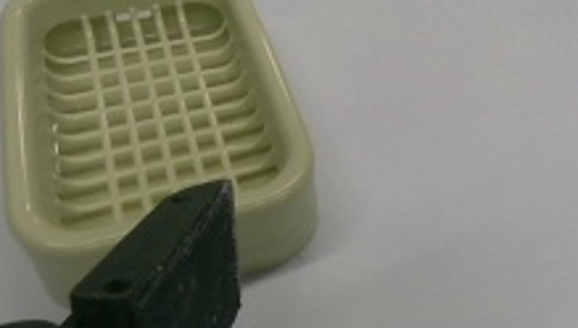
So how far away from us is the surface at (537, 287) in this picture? approx. 0.175 m
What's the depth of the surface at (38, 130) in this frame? approx. 0.186 m
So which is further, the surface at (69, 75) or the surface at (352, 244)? the surface at (69, 75)
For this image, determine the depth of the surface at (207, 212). approx. 0.090 m
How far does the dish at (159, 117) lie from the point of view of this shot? approx. 0.202 m
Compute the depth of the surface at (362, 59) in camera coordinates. approx. 0.247 m
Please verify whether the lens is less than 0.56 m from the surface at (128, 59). yes
